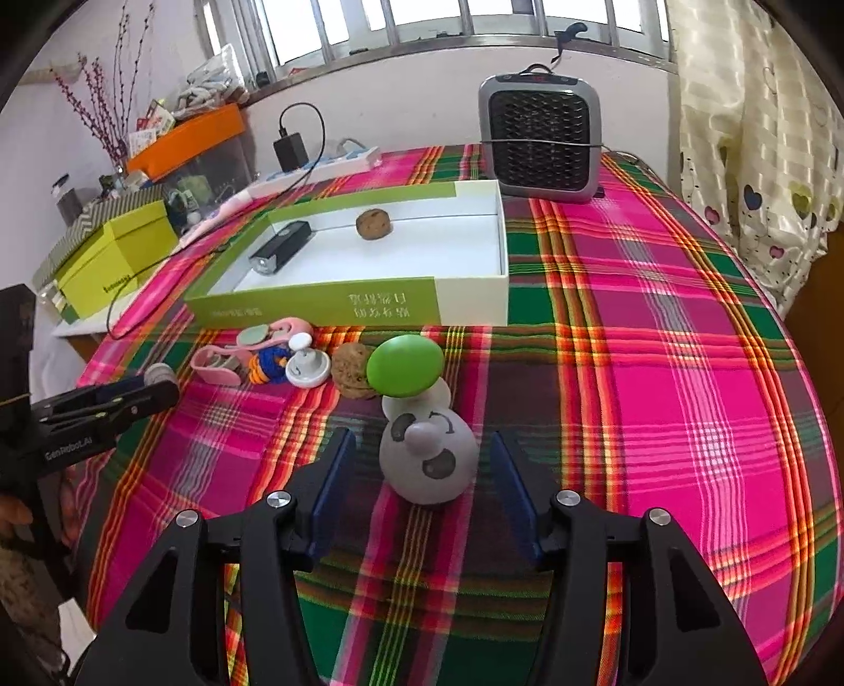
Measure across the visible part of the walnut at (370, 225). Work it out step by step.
Real size ≈ 3.0 cm
Endpoints: (356, 230), (390, 219)
Apparent size = √((390 − 356)² + (230 − 219)²) = 36 px
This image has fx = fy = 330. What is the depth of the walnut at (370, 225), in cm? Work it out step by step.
Depth = focal length × real size ÷ apparent size = 330 × 3.0 ÷ 36 = 27.5 cm
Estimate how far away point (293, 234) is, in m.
0.273
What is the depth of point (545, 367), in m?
0.158
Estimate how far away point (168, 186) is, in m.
0.468
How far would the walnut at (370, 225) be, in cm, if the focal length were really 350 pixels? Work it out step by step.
Depth = focal length × real size ÷ apparent size = 350 × 3.0 ÷ 36 = 29.2 cm
